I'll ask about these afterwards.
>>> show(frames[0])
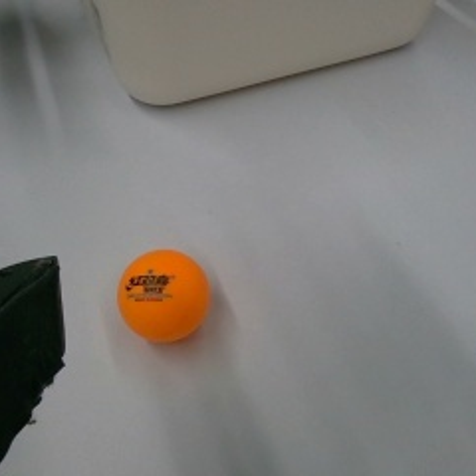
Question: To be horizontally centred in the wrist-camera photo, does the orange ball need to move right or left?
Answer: right

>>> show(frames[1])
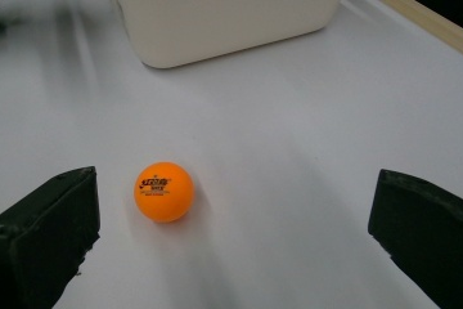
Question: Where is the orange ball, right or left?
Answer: left

